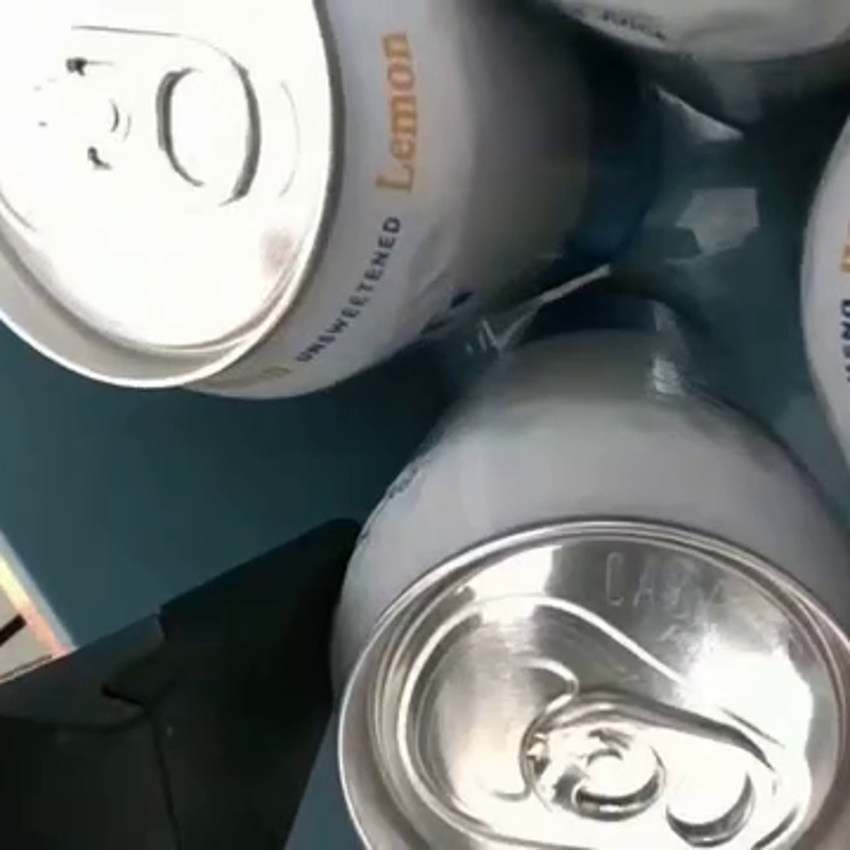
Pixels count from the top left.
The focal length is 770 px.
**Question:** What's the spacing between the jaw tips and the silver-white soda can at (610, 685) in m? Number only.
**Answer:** 0.037

